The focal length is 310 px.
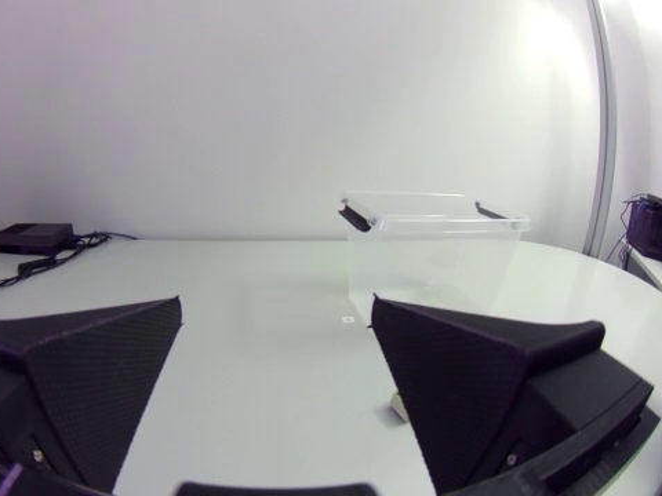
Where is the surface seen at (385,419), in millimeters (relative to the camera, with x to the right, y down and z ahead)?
(64, 181, 294)

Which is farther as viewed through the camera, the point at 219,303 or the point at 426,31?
the point at 426,31

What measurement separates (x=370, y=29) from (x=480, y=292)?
66.2 cm

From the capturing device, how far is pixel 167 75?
587 millimetres

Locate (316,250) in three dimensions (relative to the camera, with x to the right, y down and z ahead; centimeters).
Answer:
(-3.5, 0.5, 75.3)

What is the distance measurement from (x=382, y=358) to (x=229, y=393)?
19.8 centimetres

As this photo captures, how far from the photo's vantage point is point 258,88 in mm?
656

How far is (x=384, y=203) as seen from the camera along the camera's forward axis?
55.4 centimetres

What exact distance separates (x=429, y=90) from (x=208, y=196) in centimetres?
65.7

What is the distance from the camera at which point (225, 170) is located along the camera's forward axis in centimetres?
71.3

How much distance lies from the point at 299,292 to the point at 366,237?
19.1 centimetres

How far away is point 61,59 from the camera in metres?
0.475

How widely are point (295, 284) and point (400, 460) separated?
387mm

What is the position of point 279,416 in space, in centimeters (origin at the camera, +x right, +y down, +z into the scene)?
(-4.6, 17.5, 28.7)

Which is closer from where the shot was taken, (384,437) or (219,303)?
(384,437)

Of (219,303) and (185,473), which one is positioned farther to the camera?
(219,303)

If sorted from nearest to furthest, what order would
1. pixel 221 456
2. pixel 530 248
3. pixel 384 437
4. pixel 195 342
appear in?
pixel 221 456, pixel 384 437, pixel 195 342, pixel 530 248

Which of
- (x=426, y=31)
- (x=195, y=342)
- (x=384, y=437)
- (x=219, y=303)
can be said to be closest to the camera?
(x=384, y=437)

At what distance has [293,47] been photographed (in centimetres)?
63.5

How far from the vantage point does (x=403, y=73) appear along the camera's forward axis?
2.357ft

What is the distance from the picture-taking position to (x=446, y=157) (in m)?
0.833

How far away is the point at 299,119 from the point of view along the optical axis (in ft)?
2.323

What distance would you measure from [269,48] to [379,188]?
45.7 centimetres
